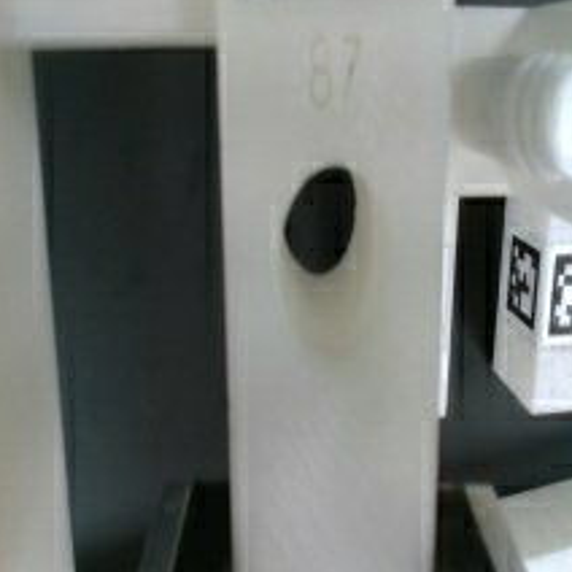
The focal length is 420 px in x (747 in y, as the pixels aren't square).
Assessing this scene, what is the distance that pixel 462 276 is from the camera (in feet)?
0.66

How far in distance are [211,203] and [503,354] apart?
0.473ft

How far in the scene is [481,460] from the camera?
0.710 feet

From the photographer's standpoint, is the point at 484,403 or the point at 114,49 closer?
the point at 114,49

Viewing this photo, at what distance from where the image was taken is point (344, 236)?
196mm

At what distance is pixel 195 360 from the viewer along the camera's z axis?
0.20m

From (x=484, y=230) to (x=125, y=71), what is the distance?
6.54 inches

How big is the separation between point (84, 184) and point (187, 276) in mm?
49

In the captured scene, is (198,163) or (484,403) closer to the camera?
(198,163)

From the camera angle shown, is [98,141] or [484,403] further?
[484,403]

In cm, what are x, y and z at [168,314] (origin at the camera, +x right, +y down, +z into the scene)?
(-5.4, 0.7, 19.9)

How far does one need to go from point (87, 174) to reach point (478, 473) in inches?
8.06

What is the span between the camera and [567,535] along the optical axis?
0.656 feet

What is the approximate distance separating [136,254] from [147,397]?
1.54 inches

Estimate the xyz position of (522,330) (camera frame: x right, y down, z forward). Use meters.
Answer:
(0.107, 0.011, 0.191)

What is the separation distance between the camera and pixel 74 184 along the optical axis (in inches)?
7.42

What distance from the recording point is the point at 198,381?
0.670 ft

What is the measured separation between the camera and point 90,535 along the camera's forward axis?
0.21m

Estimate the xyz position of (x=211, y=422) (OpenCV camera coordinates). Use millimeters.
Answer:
(-36, 37, 207)

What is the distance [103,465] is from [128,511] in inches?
0.69

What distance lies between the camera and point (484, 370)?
0.688ft
